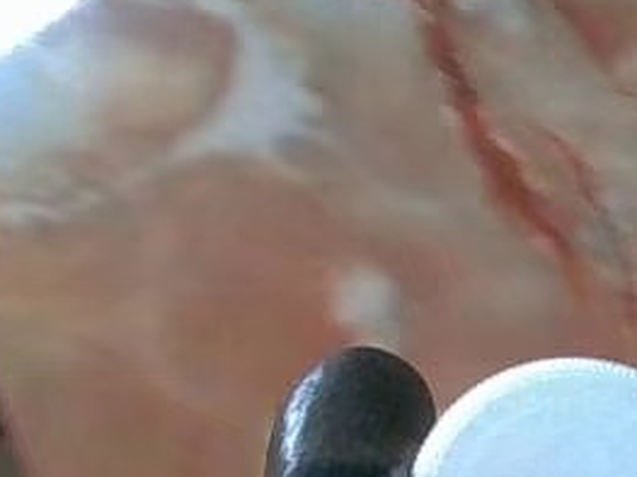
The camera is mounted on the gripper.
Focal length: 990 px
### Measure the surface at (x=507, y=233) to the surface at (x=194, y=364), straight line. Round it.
0.08 m.

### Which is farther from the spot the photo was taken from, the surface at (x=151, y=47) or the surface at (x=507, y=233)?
The surface at (x=151, y=47).

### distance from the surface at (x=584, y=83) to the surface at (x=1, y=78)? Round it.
0.16 m.

